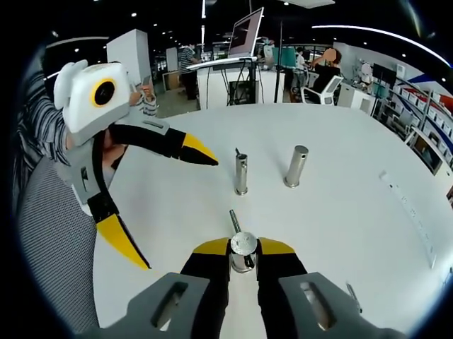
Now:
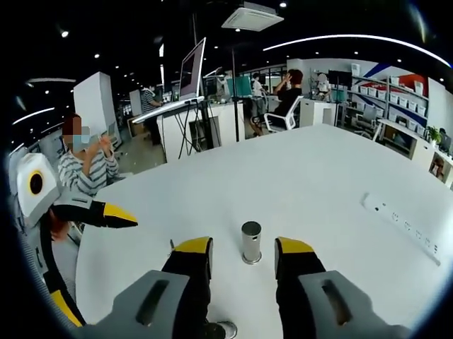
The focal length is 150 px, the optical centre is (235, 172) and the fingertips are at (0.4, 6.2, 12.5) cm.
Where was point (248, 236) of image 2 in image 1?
[299, 153]
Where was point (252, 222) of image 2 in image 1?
[301, 146]
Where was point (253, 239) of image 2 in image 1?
[302, 157]
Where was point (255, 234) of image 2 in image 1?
[304, 153]
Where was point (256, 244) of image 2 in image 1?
[300, 168]
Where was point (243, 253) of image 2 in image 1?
[285, 177]
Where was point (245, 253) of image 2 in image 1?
[287, 177]
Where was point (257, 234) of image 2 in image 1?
[306, 154]
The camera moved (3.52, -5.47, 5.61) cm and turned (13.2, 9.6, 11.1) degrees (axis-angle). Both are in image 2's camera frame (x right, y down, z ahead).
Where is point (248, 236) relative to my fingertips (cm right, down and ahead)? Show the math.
In image 1: (299, 153)
Lens distortion: too large to triangulate
Depth: about 13.3 cm
Right of the camera: about 1.2 cm
Down from the camera: about 6.0 cm
Offset = (right, down, depth) - fingertips = (1.2, 6.0, 13.3) - (0.4, 6.2, 12.5) = (0.8, -0.2, 0.8) cm
Would closing now pinch that exact spot? maybe
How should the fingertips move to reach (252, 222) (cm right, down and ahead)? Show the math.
In image 1: (301, 146)
Lens distortion: too large to triangulate
Depth: about 14.7 cm
Right of the camera: about 1.7 cm
Down from the camera: about 5.1 cm
Offset = (right, down, depth) - fingertips = (1.7, 5.1, 14.7) - (0.4, 6.2, 12.5) = (1.3, -1.1, 2.2) cm
Would closing now pinch that exact spot? no
